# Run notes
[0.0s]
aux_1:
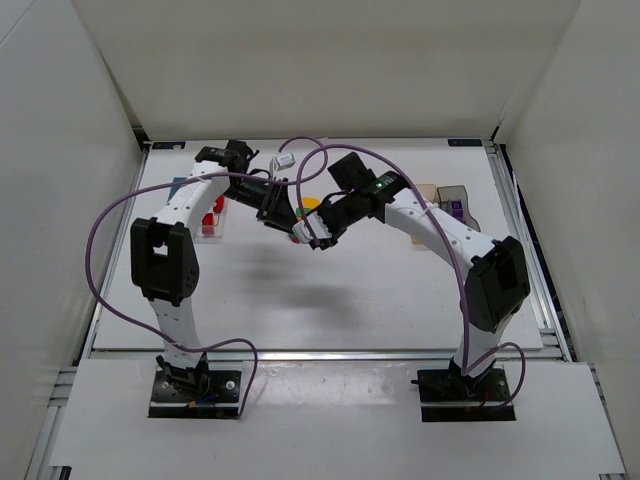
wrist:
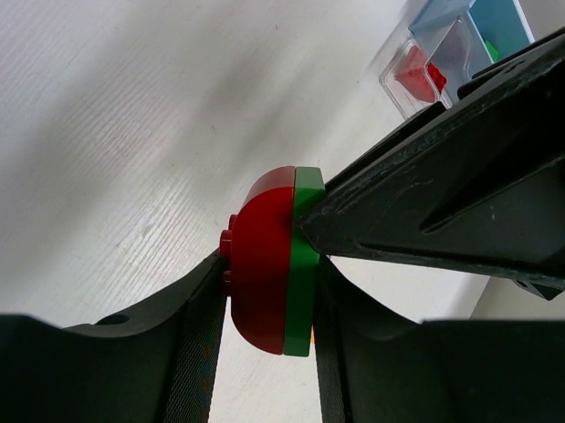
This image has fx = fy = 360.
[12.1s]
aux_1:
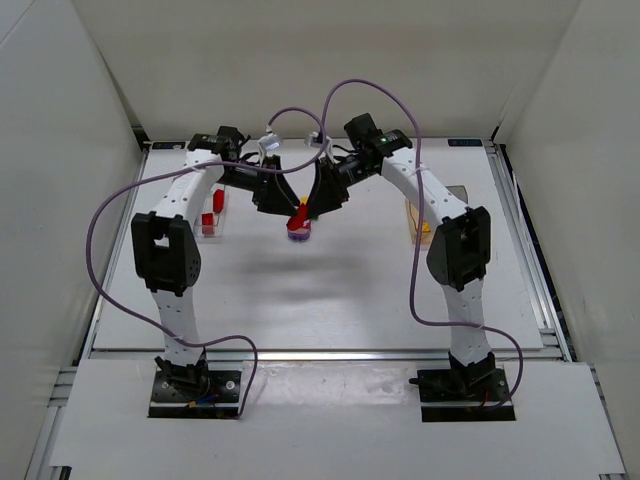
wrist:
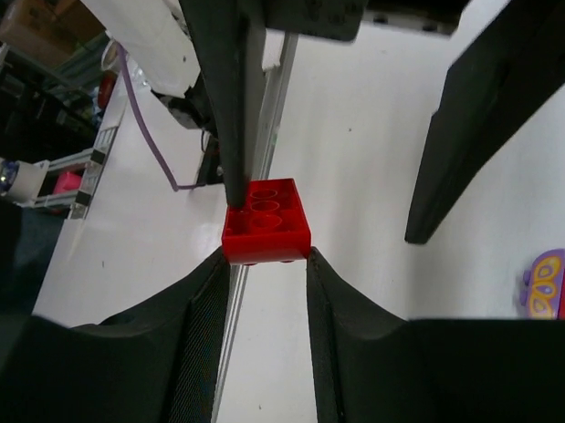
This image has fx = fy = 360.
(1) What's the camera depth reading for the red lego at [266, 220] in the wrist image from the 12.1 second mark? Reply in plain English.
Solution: Along the camera's viewing axis, the red lego at [266, 220] in the wrist image from the 12.1 second mark is 14.4 centimetres out.
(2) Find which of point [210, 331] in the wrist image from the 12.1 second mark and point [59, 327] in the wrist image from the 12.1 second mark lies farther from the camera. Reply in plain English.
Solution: Of the pair point [210, 331] in the wrist image from the 12.1 second mark and point [59, 327] in the wrist image from the 12.1 second mark, the one farther out is point [210, 331] in the wrist image from the 12.1 second mark.
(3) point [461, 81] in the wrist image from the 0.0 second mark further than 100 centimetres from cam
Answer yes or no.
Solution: No
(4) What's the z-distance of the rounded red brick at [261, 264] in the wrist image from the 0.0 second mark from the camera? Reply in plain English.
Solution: The estimated depth of the rounded red brick at [261, 264] in the wrist image from the 0.0 second mark from the camera is 11.5 centimetres.
